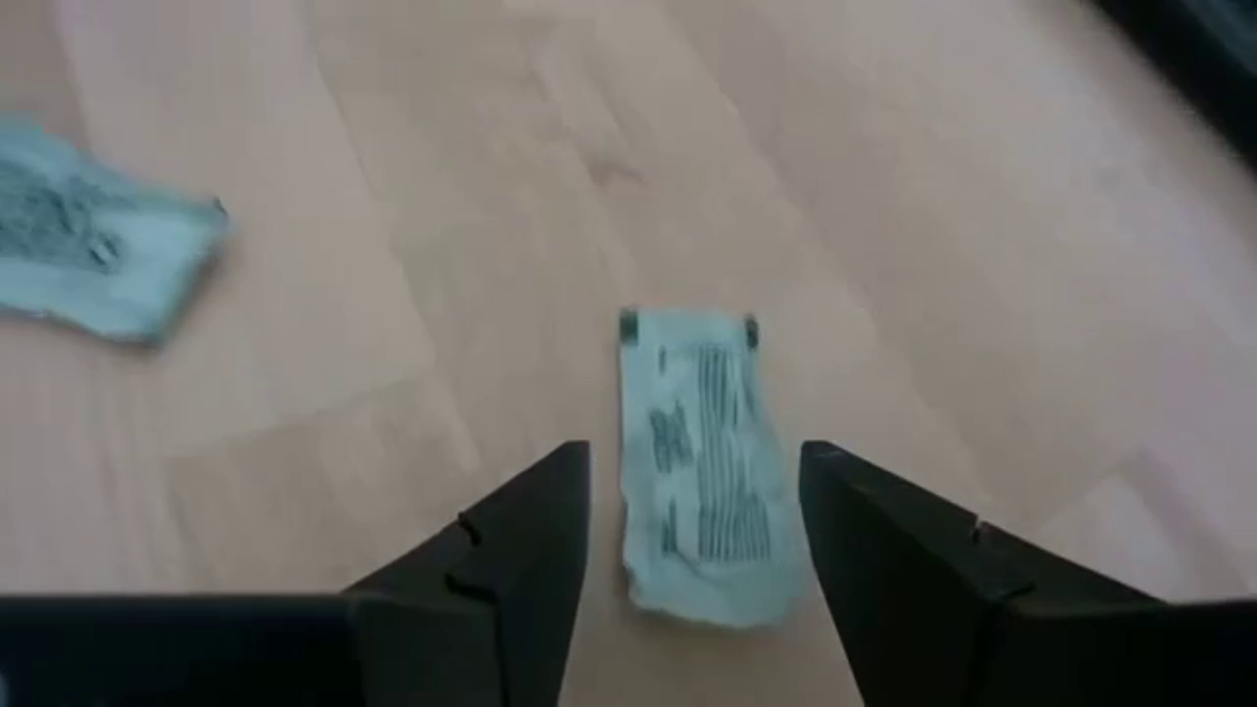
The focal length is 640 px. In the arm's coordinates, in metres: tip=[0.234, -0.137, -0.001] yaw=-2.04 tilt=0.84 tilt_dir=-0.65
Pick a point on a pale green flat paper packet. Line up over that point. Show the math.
Pale green flat paper packet: at (710, 468)
Where the gripper would land: (677, 482)
Offset right in the image ≈ 0.006 m
Offset up in the image ≈ 0.003 m
Image right, in the arm's axes = (cos(yaw), sin(yaw)) = (cos(-2.04), sin(-2.04)) = (-0.452, -0.892)
Image up, in the arm's axes = (-sin(yaw), cos(yaw)) = (0.892, -0.452)
Move = offset right * image right + offset up * image up = 0.006 * (-0.452, -0.892) + 0.003 * (0.892, -0.452) = (0.000, -0.007) m
Target = tip + move = (0.234, -0.137) + (0.000, -0.007) = (0.234, -0.144) m
Distance to move = sqrt(0.000^2 + (-0.007)^2) = 0.007 m
Already lined up (within 0.02 m)? 0.007 < 0.02, so yes
